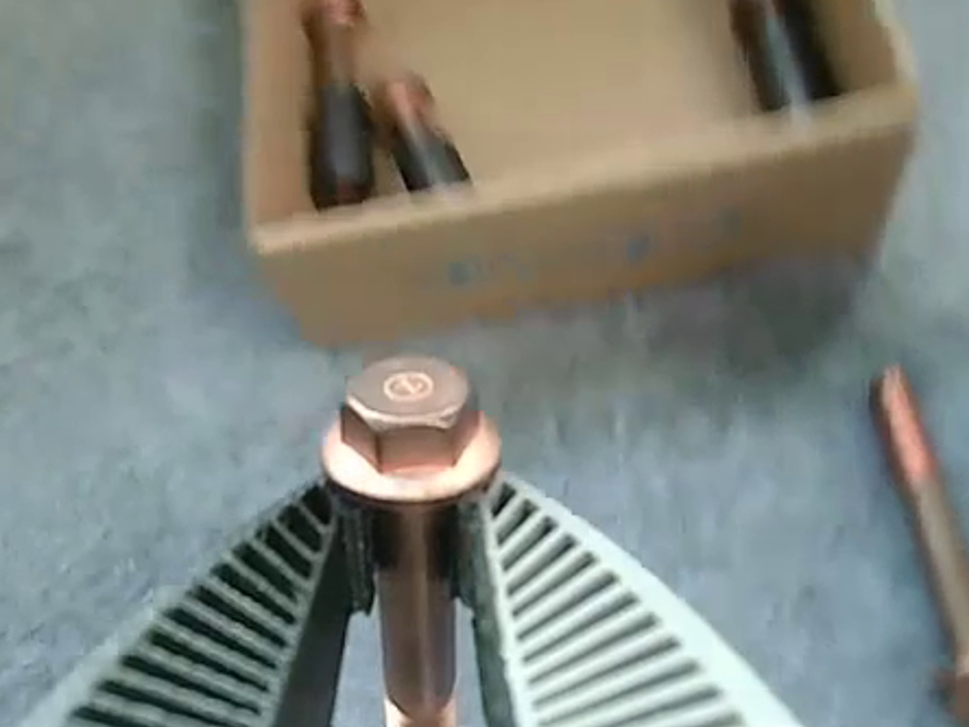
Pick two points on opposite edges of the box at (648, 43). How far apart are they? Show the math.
Real size ≈ 15.6 cm
Edge pixels: (246, 97), (887, 11)
Size in pixels = √((887 − 246)² + (97 − 11)²) = 647 px
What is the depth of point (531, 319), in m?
0.262
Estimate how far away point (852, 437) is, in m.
0.227
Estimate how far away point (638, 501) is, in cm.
23.3
